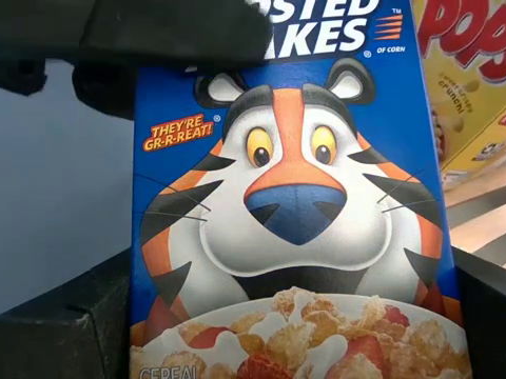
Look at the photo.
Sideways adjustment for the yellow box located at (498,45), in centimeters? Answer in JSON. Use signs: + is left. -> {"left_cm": -8.8}
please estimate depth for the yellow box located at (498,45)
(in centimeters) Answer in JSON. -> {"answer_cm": 14.1}
